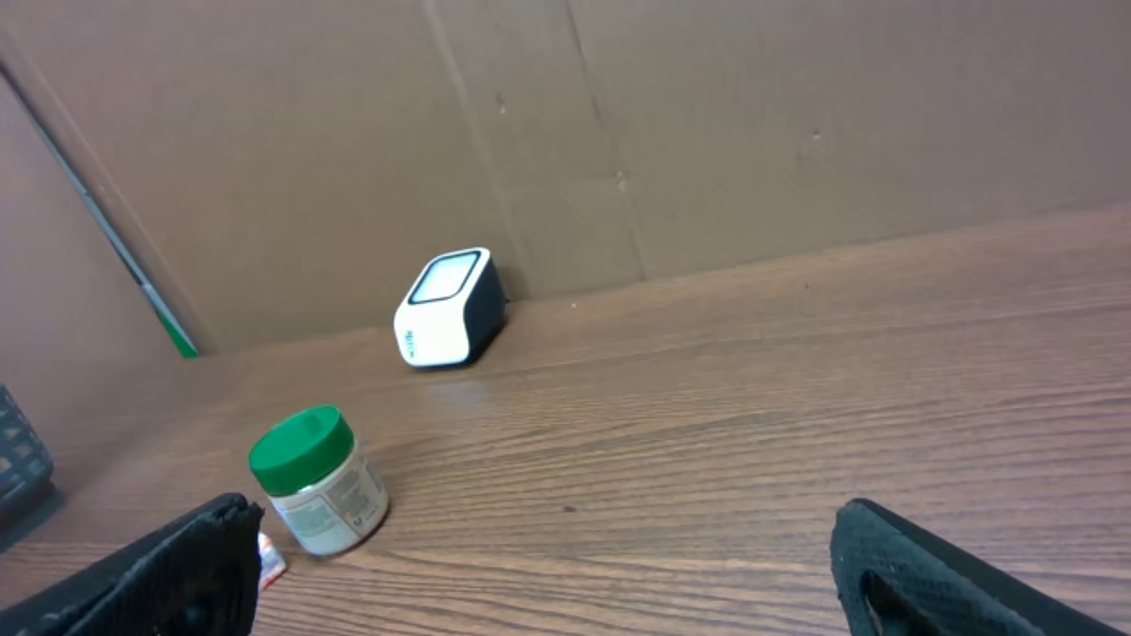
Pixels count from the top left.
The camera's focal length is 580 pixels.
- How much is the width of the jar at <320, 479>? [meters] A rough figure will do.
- 0.06m
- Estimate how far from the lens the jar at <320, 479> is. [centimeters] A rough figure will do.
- 37cm
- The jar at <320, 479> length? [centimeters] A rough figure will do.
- 10cm
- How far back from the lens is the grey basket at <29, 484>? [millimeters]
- 580mm
